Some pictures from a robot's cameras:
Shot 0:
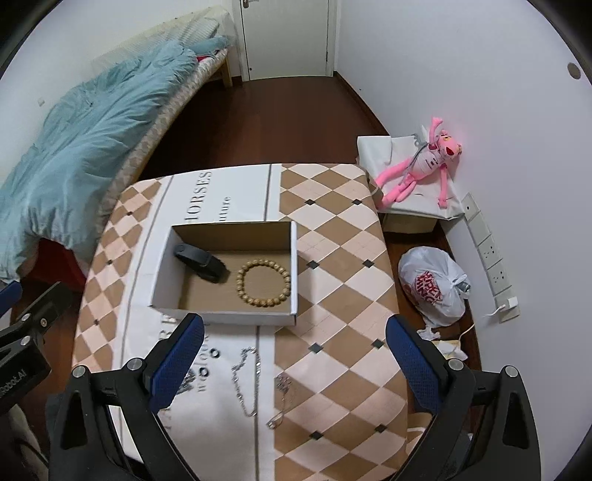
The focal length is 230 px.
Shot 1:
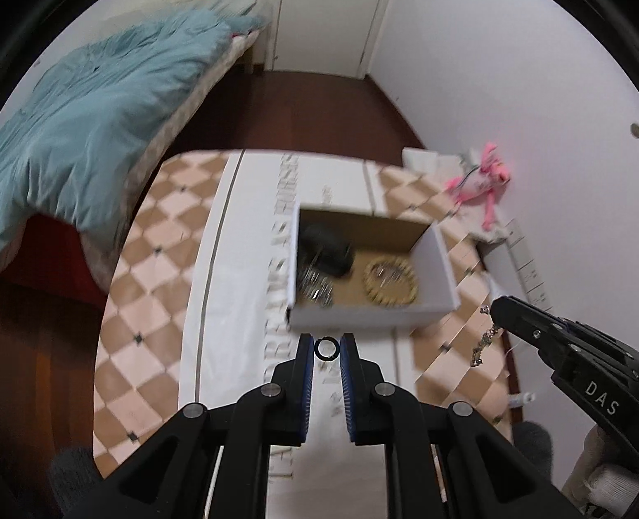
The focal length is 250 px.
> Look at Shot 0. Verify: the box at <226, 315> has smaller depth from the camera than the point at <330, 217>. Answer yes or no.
yes
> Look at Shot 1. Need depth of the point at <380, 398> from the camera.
6.8 centimetres
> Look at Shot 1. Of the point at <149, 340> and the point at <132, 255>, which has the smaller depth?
the point at <149, 340>
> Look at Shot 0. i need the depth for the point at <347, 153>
115.0 centimetres
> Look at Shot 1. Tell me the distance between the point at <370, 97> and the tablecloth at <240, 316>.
211.3 centimetres
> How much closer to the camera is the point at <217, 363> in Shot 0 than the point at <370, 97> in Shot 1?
148.9 centimetres
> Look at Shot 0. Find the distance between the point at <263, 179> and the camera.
42.1 centimetres
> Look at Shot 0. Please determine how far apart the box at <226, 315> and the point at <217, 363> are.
8.8 centimetres
